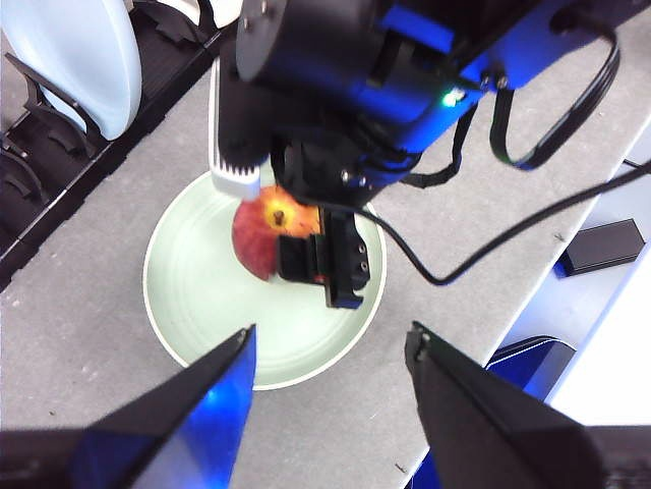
### To get the light blue plate @ (x=85, y=56) to the horizontal middle of the wrist-camera image, which way does it need to be moved sideways?
Right

### Need to move the gripper toward the rack @ (x=60, y=173) — which way sideways should it go?
Left

### Should the light blue plate @ (x=85, y=56) go down or up in the frame in order to reach the rack @ (x=60, y=173)?
Down

